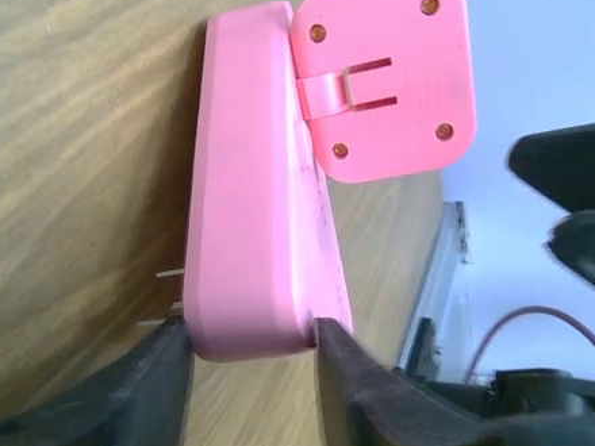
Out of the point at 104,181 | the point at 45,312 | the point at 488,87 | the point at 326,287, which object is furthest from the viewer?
the point at 488,87

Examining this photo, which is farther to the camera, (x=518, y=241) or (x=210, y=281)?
(x=518, y=241)

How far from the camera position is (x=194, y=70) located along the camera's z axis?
19.9cm

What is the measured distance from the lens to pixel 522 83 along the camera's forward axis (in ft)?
1.933

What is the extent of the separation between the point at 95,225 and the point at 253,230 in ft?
0.158

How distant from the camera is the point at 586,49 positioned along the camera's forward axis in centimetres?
55.4

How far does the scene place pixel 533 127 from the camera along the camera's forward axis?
0.610 m

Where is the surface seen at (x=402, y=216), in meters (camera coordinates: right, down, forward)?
(0.091, -0.005, 0.469)

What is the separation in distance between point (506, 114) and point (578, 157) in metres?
0.455

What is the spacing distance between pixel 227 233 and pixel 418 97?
0.254 feet

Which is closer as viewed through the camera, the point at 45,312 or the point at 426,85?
the point at 45,312

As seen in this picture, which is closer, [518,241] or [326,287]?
[326,287]

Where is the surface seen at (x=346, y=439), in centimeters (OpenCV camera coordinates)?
(0.8, 3.4, 8.1)

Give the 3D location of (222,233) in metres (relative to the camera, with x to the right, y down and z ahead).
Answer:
(-0.020, 0.003, 0.141)

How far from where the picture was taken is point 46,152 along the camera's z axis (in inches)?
5.40

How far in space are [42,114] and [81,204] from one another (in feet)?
0.085

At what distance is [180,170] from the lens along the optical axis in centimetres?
18.8

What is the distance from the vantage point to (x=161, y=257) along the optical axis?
176mm

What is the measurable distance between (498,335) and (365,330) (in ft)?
1.582

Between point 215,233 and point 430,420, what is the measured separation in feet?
0.272

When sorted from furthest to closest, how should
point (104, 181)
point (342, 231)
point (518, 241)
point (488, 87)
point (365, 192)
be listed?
point (518, 241), point (488, 87), point (365, 192), point (342, 231), point (104, 181)

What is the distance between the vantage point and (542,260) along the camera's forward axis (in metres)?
0.690

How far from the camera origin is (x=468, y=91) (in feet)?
0.558
